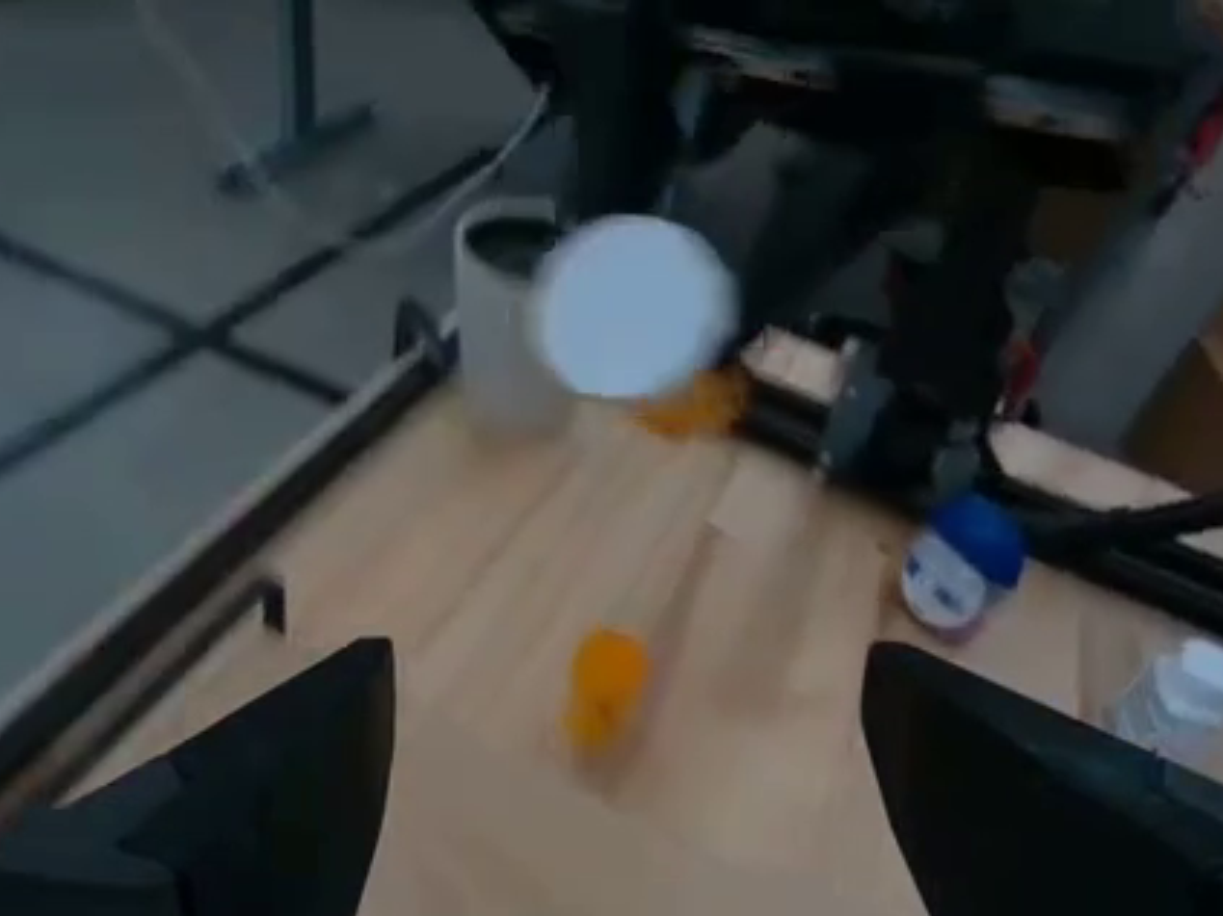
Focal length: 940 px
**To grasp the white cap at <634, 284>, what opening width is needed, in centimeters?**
5.0

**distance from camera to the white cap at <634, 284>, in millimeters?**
221

